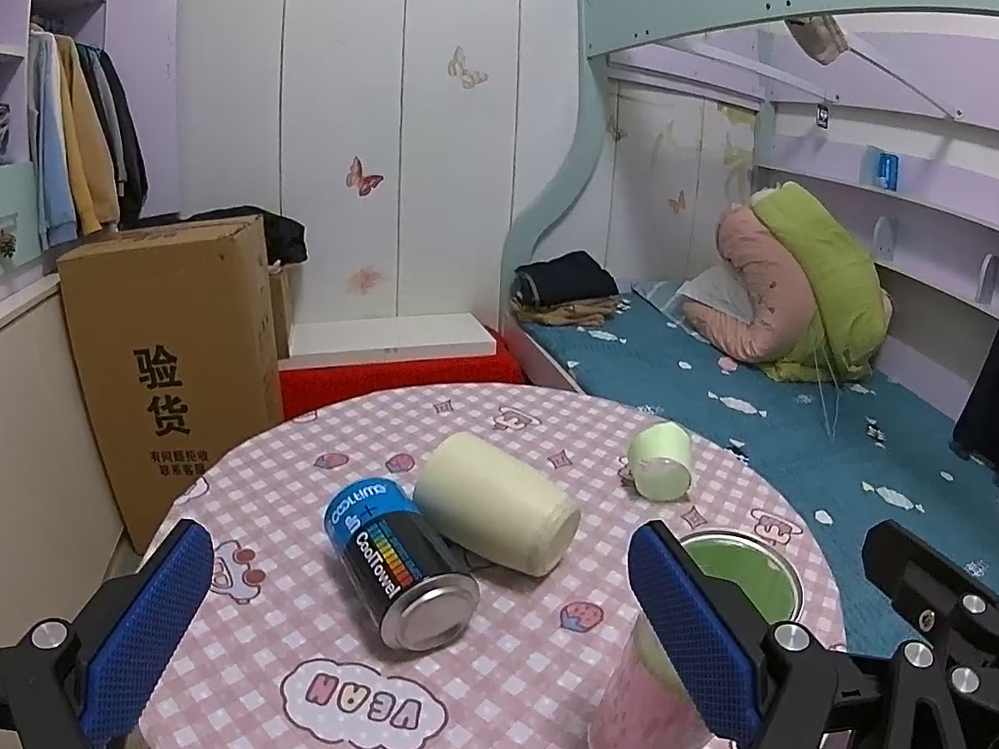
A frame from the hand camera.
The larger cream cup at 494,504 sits 34 cm from the camera.
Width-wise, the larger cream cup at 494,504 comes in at 7 cm.
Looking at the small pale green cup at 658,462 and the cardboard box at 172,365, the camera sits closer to the small pale green cup.
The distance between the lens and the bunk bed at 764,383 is 127 cm.
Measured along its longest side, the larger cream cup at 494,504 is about 12 cm.
